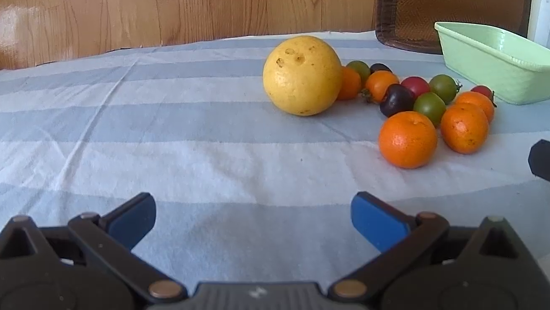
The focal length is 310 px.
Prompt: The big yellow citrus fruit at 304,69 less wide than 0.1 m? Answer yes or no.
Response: yes

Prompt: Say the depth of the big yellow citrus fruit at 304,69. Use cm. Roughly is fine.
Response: Roughly 23 cm.

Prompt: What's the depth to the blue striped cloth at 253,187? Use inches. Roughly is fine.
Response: Estimated at 8 in.

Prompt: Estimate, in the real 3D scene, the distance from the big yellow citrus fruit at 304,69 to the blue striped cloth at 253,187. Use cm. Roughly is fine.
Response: Estimated: 10 cm.

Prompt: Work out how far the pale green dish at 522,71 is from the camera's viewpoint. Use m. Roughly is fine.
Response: The depth is 0.23 m.

